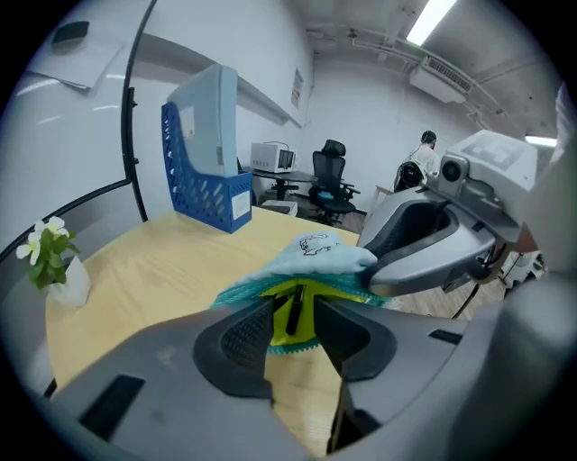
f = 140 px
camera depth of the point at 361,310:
0.06 m
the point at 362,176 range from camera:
2.36 m
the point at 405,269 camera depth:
0.06 m
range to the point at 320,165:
1.67 m
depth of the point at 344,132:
2.13 m
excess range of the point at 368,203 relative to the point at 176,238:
2.28 m
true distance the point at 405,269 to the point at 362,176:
2.87 m
